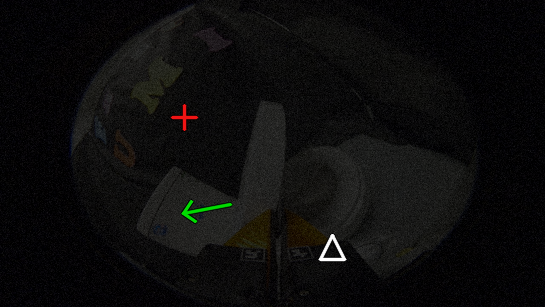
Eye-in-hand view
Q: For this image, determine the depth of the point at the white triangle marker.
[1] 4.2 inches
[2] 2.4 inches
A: [2] 2.4 inches
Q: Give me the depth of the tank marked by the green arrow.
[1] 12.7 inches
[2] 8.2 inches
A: [1] 12.7 inches
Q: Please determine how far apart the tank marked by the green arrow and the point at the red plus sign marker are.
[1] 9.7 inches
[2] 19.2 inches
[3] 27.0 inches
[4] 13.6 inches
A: [3] 27.0 inches
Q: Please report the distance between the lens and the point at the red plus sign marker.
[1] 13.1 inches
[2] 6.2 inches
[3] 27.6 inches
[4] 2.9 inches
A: [3] 27.6 inches
